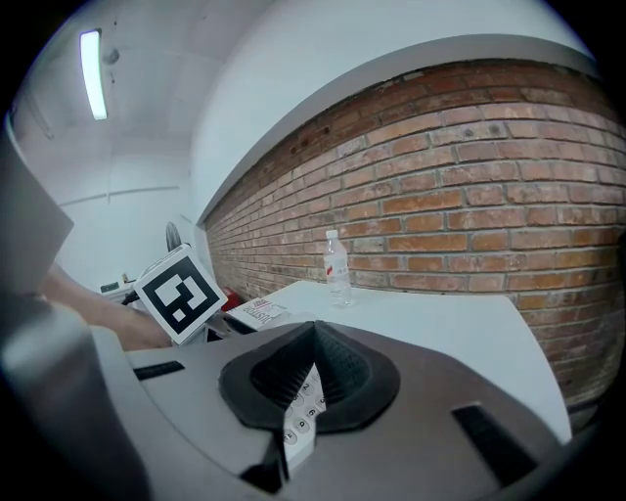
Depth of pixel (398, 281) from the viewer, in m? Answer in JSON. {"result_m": 0.440}
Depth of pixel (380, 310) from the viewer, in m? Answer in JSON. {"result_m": 0.372}
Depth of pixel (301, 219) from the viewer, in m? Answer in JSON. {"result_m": 0.672}
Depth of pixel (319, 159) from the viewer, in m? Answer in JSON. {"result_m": 0.548}
